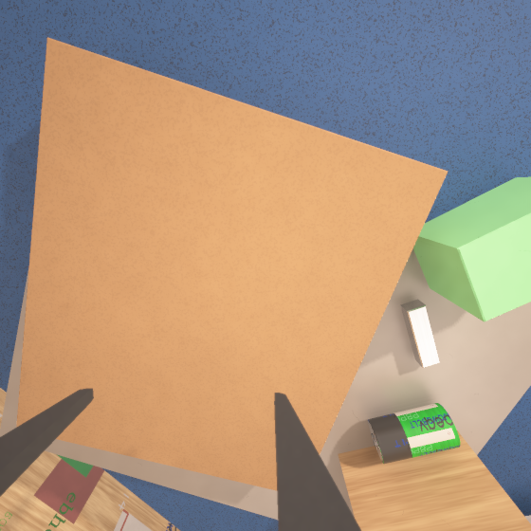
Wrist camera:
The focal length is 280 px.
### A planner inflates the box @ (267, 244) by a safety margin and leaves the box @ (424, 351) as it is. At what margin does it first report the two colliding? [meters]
0.035 metres

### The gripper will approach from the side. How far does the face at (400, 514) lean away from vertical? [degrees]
0°

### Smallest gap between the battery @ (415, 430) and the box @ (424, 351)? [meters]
0.040 metres

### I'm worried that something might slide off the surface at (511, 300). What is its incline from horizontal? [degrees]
0°

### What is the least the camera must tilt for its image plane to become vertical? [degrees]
75°

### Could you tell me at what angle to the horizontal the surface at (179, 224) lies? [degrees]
0°

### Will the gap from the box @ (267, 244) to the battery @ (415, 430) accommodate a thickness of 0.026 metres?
yes

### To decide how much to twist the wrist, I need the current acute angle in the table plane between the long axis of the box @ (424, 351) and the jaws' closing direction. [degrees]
68°

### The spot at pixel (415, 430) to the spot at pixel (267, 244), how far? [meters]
0.195 metres

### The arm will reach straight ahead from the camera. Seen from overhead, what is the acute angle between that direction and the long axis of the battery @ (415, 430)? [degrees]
72°

